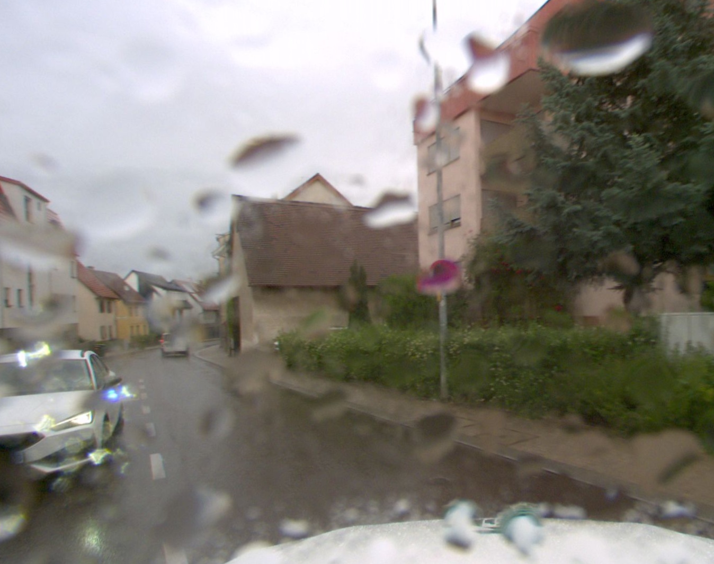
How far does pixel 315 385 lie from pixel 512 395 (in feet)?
27.0

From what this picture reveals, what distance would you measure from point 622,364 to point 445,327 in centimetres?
1246

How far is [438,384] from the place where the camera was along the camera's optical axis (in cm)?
1032

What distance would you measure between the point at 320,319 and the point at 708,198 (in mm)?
24313

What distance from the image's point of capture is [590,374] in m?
6.09

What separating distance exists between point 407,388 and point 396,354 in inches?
34.7

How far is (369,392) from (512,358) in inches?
206

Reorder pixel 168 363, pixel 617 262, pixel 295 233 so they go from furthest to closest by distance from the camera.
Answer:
pixel 168 363, pixel 295 233, pixel 617 262

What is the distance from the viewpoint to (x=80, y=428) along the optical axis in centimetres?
689

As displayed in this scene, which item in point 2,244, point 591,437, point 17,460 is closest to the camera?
point 591,437

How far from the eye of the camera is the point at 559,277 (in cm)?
947

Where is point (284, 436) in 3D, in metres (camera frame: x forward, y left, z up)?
(8.14, 1.01, -2.31)

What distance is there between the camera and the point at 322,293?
30518 mm

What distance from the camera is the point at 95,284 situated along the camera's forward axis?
6566 cm

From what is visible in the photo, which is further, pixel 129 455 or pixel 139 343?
pixel 139 343

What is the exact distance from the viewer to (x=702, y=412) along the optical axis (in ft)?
16.8

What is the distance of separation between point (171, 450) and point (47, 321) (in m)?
39.9

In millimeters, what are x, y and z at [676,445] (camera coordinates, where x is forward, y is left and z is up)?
(5001, -3568, -1803)

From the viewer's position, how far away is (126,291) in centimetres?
7516

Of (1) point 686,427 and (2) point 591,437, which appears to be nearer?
(1) point 686,427

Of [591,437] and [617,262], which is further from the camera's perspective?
[617,262]

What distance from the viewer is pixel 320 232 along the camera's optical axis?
1306 inches

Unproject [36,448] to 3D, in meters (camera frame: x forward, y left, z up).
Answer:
(6.60, 3.36, -1.85)
